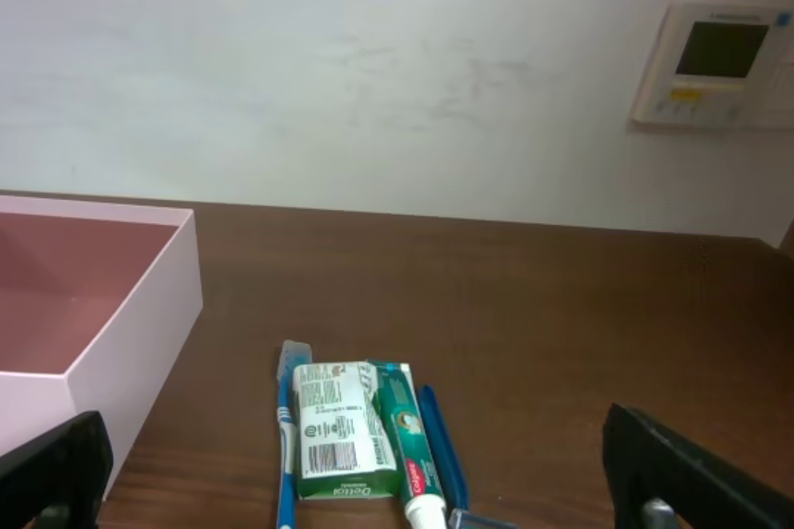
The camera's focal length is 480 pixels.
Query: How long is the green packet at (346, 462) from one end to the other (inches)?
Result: 3.3 inches
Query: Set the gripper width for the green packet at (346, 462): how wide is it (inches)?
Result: 1.9 inches
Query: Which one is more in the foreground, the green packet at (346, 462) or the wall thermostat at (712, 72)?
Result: The green packet
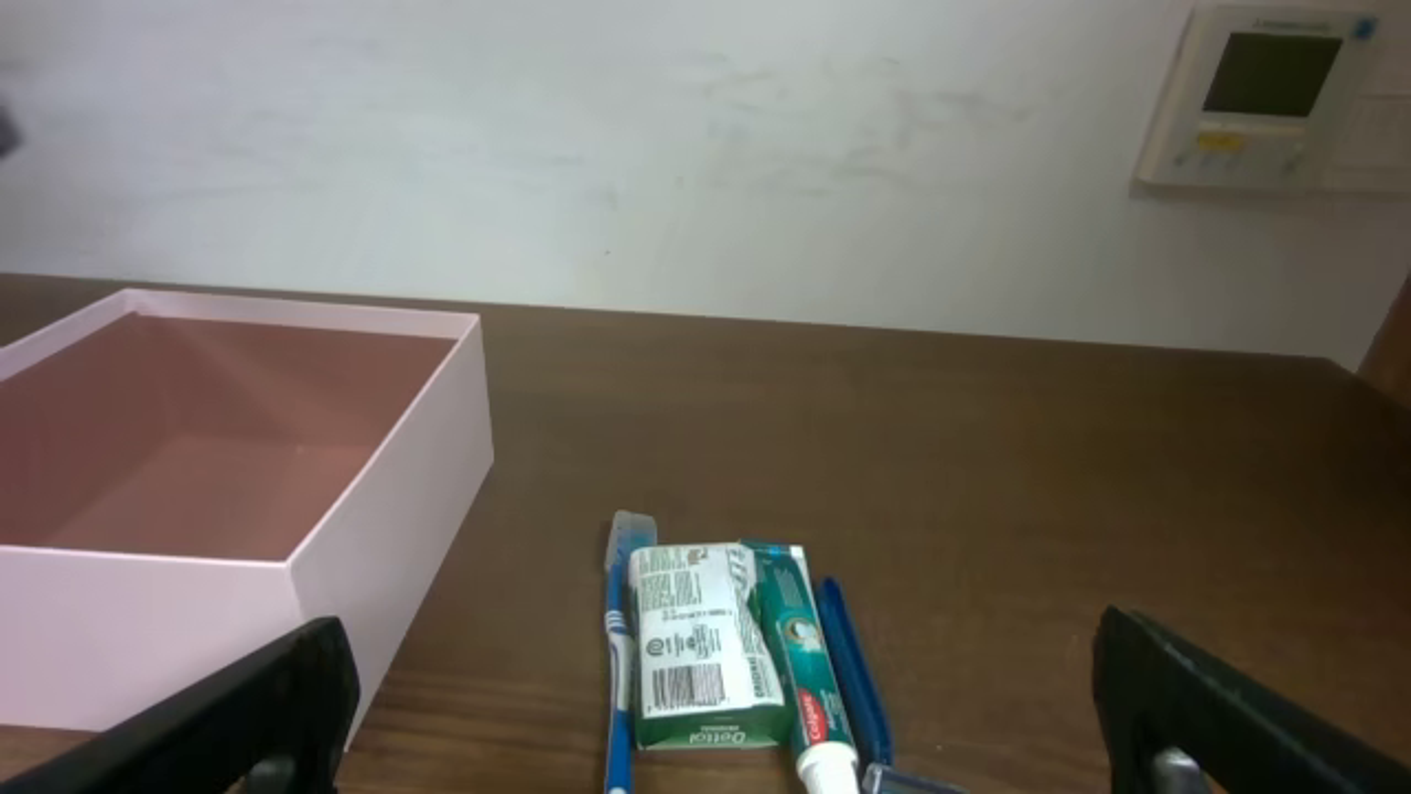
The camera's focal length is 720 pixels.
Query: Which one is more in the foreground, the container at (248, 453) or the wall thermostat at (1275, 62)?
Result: The container
